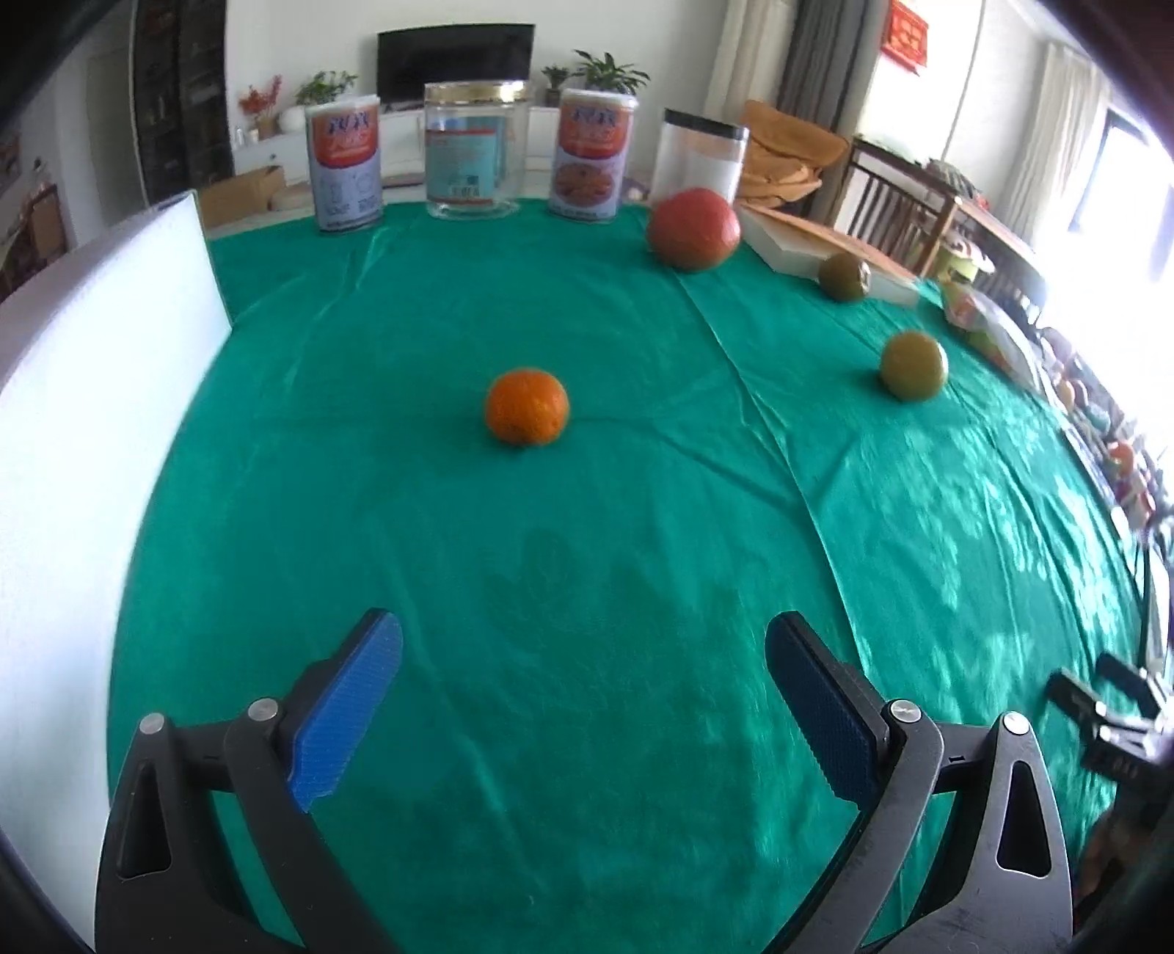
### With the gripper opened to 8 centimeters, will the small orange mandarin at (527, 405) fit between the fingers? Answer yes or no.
yes

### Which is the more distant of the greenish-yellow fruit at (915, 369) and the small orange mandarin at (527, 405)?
the greenish-yellow fruit

